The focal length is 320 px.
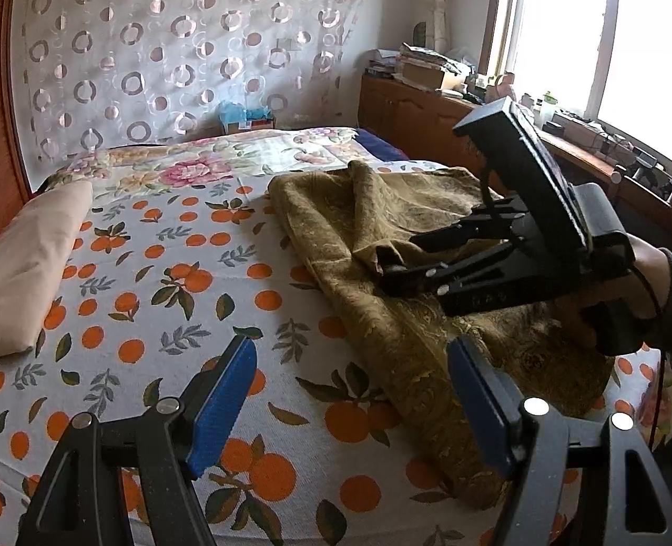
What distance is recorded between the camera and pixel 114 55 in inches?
47.52

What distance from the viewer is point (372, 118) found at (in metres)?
2.069

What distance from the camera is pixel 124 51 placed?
1.227m

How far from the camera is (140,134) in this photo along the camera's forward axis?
62.32 inches

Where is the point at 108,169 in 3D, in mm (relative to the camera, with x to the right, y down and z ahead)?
(-872, -383, 974)

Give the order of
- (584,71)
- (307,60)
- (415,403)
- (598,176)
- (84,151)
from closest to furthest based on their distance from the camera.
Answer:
(415,403) < (598,176) < (584,71) < (84,151) < (307,60)

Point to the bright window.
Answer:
[612, 39]

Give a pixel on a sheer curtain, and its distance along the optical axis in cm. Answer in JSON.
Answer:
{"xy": [176, 23], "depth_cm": 127.3}

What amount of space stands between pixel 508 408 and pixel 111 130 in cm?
215.7

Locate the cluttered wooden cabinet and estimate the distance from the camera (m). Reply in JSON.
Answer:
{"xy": [413, 112], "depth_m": 1.749}

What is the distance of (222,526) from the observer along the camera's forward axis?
11.6 cm

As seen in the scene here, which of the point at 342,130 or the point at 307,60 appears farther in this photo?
the point at 307,60

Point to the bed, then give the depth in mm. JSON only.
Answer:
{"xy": [160, 275], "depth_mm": 246}

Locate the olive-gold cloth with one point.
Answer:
(392, 244)

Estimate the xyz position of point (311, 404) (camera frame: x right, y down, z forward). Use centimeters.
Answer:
(-1.5, 7.6, 18.0)

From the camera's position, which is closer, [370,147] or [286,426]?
[286,426]

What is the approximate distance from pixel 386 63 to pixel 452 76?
21.07 inches

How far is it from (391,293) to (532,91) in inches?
75.09

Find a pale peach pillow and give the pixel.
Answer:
[29, 275]

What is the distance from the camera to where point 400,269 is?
22.6cm

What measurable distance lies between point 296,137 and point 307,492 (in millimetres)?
1405

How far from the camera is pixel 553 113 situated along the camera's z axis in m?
1.292

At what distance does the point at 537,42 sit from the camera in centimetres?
130.4
